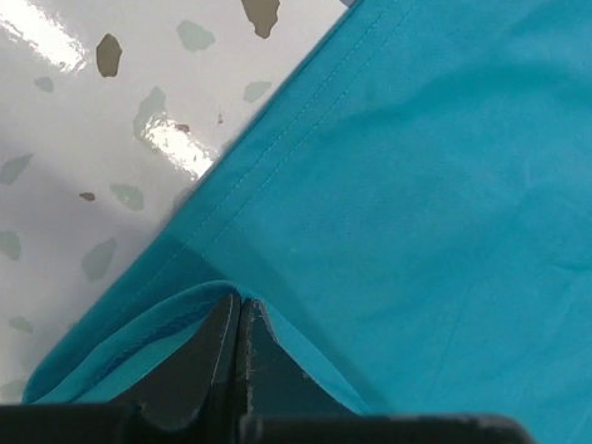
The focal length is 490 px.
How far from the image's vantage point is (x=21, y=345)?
0.170 meters

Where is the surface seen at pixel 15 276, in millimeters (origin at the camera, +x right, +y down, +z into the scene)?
(-98, 19, 165)

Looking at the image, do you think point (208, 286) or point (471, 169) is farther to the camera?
point (471, 169)

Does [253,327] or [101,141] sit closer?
[253,327]

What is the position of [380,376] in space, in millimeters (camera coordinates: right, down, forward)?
(40, 74, 238)

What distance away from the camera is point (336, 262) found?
0.705 feet

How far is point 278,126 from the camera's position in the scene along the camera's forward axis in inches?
7.60

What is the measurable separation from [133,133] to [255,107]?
0.047m

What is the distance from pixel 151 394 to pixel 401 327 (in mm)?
178

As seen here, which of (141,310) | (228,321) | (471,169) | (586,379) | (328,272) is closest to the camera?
(228,321)

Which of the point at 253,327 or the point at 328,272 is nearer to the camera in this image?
the point at 253,327

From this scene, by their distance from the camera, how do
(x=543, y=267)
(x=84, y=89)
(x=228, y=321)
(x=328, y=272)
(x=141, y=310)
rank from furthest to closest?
(x=543, y=267) → (x=328, y=272) → (x=141, y=310) → (x=84, y=89) → (x=228, y=321)

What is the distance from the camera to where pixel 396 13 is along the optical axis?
0.204 m

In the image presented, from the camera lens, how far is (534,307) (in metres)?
0.271

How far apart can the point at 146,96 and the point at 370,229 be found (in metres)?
0.109

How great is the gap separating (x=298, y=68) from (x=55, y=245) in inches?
4.42

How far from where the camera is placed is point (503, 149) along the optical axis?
0.788 feet

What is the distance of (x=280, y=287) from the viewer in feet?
0.678

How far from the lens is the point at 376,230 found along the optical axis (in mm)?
220

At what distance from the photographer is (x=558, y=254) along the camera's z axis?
0.887 feet

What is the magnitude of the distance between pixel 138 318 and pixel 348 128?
0.114 metres

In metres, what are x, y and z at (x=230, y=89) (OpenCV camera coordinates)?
(-0.025, -0.049, 0.183)

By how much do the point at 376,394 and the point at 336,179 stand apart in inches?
4.29
